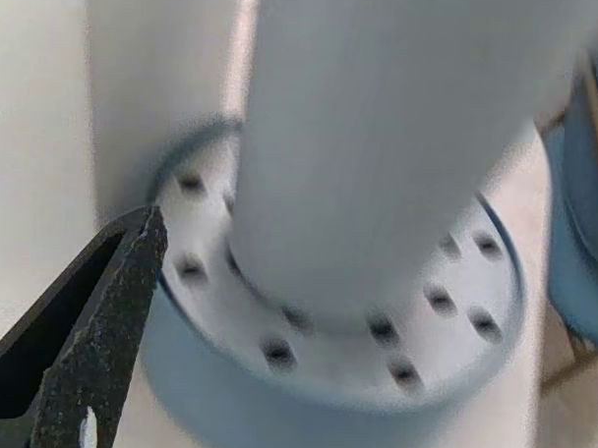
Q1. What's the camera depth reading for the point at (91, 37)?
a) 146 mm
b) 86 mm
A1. a

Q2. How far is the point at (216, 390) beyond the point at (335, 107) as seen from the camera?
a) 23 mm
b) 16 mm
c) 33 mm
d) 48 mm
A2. d

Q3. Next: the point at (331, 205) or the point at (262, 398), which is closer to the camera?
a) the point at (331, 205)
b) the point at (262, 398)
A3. a

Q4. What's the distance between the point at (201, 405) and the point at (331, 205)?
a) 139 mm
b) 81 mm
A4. b

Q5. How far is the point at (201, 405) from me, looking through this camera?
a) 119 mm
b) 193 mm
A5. b

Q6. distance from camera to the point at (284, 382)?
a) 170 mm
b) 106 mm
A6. a

